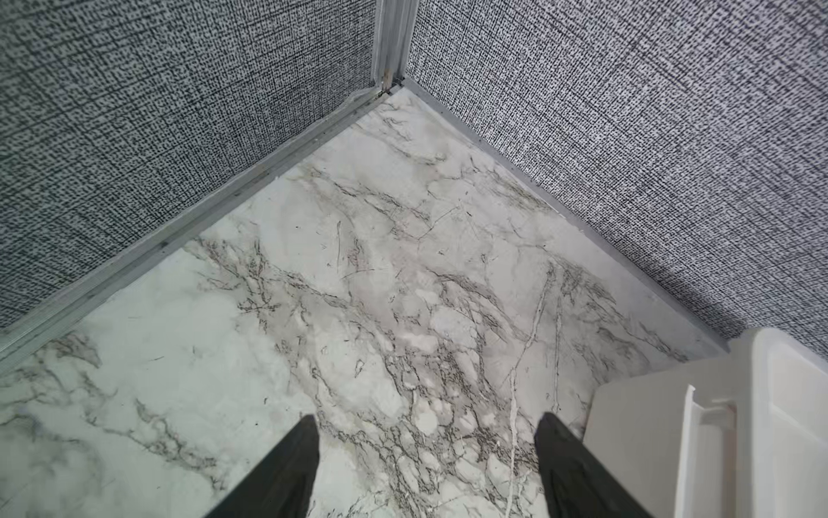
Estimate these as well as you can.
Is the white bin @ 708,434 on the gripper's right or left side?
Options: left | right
right
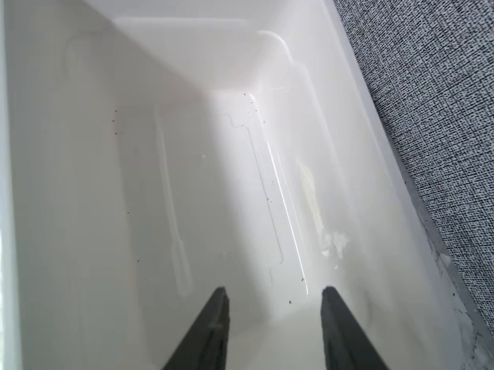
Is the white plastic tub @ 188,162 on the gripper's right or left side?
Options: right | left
left
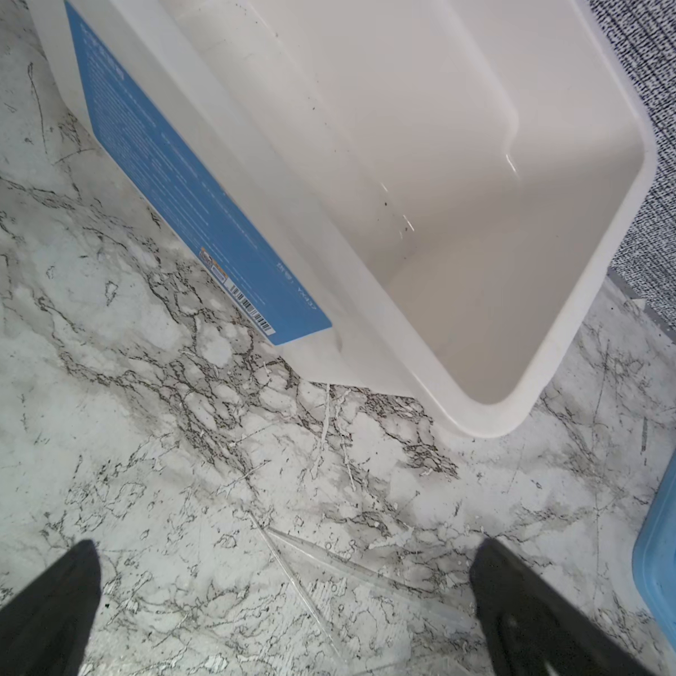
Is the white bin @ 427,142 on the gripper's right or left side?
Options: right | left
right
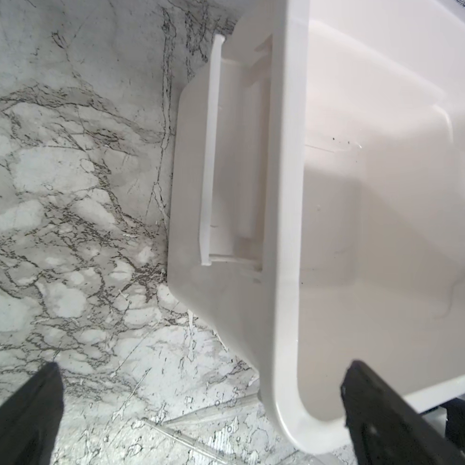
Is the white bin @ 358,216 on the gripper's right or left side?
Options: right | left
right
